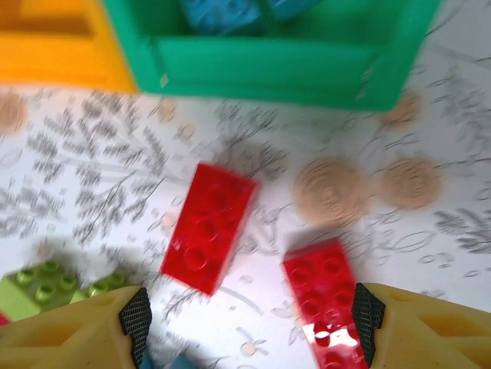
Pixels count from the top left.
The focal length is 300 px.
Query: To tow the lime green brick at [115, 280] over to the red lego at [215, 211], which way should the robot drag it, right or left?
Result: right
Query: Would shoving the lime green brick at [115, 280] rightward bring it closer to the middle of the picture?
Result: yes
